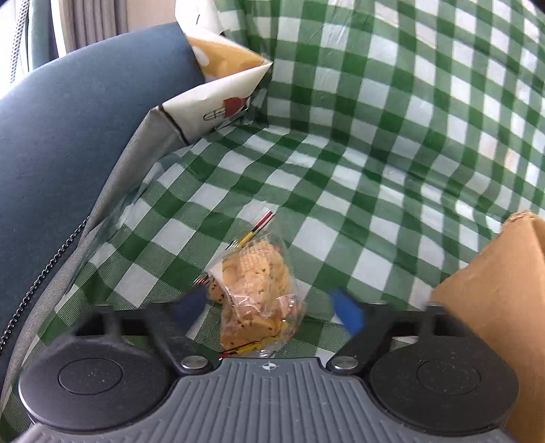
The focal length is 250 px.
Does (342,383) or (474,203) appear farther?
(474,203)

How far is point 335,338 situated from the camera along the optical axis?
7.52 inches

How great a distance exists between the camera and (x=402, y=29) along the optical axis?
21.6 cm

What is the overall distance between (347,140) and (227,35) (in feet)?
0.744

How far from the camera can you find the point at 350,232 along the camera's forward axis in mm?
251

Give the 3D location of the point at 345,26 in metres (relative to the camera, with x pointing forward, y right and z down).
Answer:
(0.223, 0.090, -0.242)

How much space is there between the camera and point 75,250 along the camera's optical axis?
187mm

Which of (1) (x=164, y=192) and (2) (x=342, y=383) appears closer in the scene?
(2) (x=342, y=383)

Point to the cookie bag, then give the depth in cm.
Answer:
[255, 293], 15.8 cm

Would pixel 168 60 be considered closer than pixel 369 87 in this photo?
Yes

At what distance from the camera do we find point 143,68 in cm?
20.5

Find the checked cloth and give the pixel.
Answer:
(341,177)

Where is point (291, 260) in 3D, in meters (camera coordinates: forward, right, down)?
(0.230, 0.019, 0.028)

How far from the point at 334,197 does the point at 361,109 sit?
0.125 m

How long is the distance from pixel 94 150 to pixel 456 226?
0.425 metres

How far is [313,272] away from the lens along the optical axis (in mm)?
226

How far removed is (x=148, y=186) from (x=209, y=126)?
12.7 centimetres

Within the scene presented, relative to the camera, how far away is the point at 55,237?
0.162 metres

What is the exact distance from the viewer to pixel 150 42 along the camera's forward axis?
0.217m
